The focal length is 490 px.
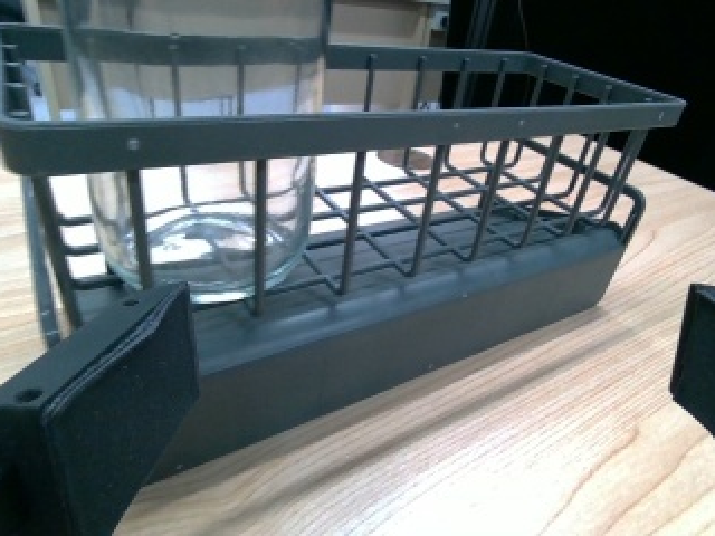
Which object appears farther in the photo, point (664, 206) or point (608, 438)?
point (664, 206)

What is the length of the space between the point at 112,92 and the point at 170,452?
0.095 m

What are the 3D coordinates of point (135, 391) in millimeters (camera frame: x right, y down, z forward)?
(-32, 18, 73)

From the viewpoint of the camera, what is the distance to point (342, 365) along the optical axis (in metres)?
0.159

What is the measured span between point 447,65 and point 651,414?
0.176 m

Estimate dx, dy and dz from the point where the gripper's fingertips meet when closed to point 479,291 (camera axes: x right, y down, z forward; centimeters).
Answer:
(2.9, 0.1, 6.6)

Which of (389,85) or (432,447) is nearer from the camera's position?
(432,447)

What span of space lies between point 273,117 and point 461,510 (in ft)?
0.401

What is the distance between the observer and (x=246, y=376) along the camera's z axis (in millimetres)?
140

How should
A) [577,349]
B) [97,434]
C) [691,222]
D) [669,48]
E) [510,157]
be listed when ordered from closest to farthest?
[97,434] < [577,349] < [691,222] < [510,157] < [669,48]

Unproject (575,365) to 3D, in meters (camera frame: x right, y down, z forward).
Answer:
(0.094, 0.042, 0.203)

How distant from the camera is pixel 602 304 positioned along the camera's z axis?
244mm

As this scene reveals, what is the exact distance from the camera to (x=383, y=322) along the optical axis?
0.159 meters

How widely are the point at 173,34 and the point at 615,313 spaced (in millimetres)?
230

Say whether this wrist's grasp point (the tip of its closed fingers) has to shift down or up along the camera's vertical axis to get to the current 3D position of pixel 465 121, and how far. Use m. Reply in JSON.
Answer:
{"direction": "up", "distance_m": 0.048}

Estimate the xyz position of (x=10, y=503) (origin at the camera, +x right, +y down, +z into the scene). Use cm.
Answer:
(-3.9, 2.7, 5.7)

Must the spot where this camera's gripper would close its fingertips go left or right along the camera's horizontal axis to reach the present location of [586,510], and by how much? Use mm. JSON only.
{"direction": "right", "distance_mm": 55}

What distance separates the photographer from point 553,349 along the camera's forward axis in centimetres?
21.0

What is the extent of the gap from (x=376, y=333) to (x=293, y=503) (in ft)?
0.183

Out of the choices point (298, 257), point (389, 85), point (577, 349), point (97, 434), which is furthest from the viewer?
point (389, 85)

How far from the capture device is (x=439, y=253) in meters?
0.181

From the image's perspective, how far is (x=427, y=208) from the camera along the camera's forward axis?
0.150 meters

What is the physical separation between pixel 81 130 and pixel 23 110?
1.7 centimetres

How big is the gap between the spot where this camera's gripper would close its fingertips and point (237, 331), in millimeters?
58

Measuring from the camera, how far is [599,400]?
186 mm

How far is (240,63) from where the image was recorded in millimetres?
107

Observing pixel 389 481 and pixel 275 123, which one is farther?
pixel 389 481
